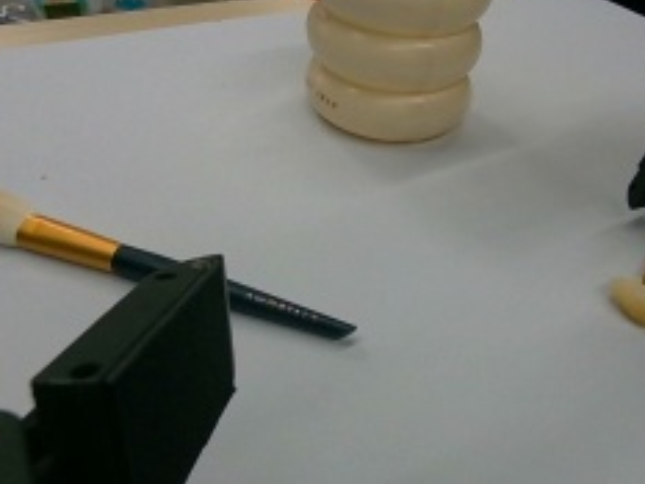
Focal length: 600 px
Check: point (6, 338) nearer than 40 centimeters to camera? yes
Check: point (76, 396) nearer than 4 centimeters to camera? no
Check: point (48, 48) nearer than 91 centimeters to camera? yes
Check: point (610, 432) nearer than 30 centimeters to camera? yes
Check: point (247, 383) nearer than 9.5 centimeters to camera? no
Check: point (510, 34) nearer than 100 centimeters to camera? yes
